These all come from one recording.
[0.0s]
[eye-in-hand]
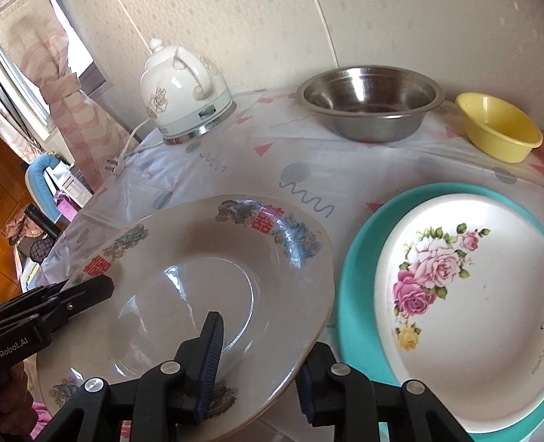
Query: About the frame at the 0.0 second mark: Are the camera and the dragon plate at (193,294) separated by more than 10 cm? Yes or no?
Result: Yes
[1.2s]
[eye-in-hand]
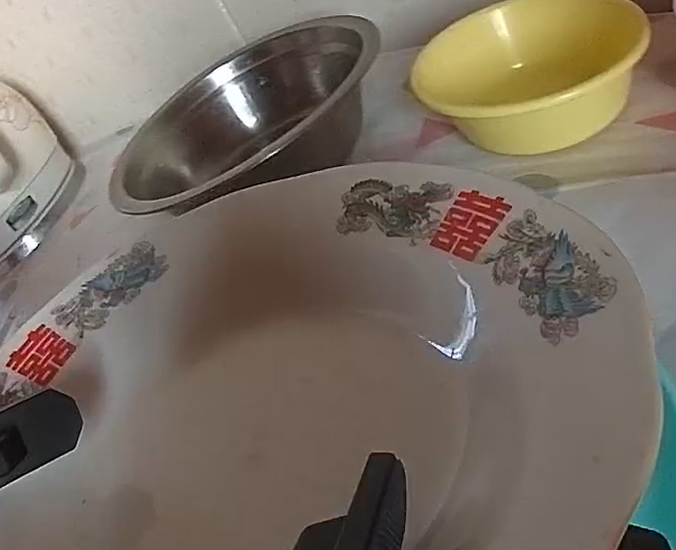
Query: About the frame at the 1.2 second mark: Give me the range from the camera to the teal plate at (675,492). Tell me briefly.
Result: Along the camera's viewing axis, the teal plate at (675,492) is 14.1 cm out.
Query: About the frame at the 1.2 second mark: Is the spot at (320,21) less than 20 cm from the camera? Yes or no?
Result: No
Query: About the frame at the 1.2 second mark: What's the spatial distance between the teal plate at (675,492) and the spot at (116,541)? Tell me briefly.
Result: distance from the teal plate at (675,492) to the spot at (116,541) is roughly 15.6 cm
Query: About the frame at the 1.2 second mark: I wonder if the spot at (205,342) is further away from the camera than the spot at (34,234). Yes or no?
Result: No
